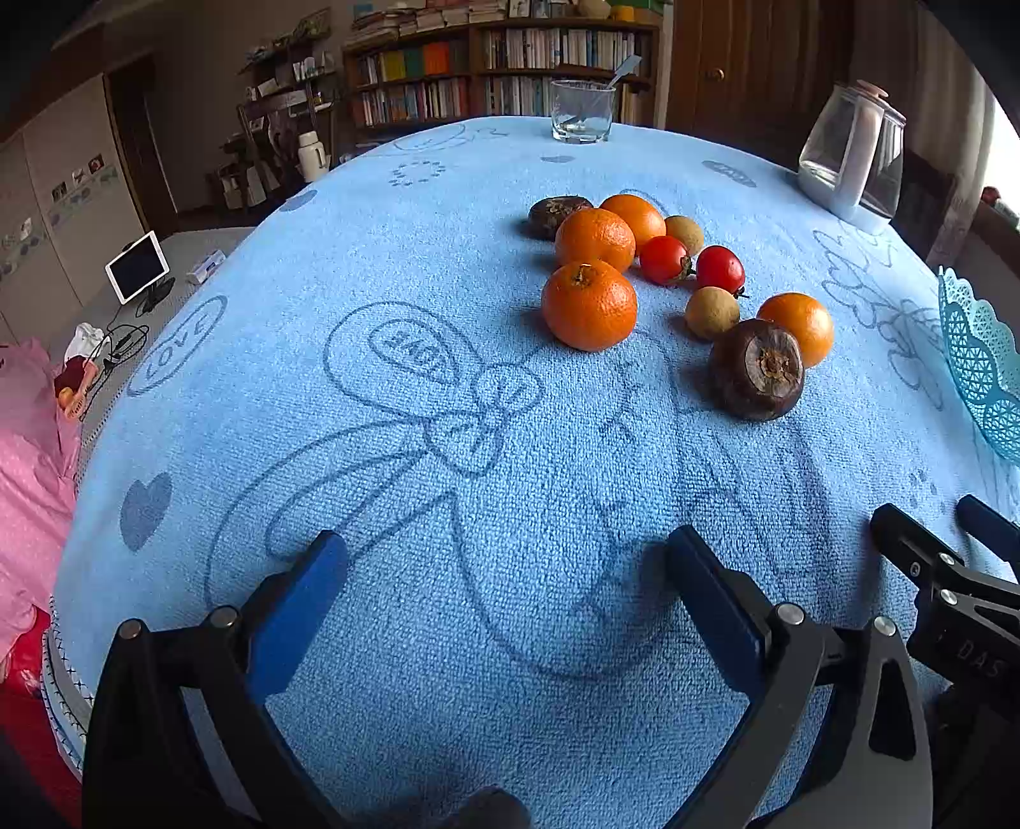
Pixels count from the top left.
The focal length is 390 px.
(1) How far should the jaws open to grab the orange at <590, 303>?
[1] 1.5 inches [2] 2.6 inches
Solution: 1
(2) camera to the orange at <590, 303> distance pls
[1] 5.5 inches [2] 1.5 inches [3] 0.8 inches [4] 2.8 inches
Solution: 1
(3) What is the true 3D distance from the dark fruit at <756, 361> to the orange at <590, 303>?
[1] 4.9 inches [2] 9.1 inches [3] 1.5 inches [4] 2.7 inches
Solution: 4
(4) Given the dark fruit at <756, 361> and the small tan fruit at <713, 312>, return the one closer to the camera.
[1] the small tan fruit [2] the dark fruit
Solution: 2
